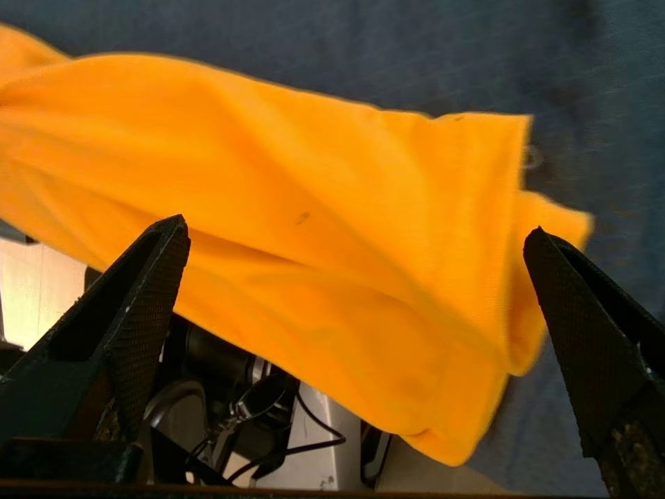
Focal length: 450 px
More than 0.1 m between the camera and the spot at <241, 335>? yes
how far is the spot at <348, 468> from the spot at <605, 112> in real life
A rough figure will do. about 0.63 m
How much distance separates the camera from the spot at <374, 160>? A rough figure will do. about 0.16 m
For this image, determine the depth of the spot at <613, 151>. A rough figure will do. about 0.15 m
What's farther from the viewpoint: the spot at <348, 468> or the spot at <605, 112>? the spot at <348, 468>
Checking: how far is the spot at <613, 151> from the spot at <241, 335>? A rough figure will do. about 0.19 m
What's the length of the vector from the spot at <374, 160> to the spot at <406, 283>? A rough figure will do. about 0.05 m
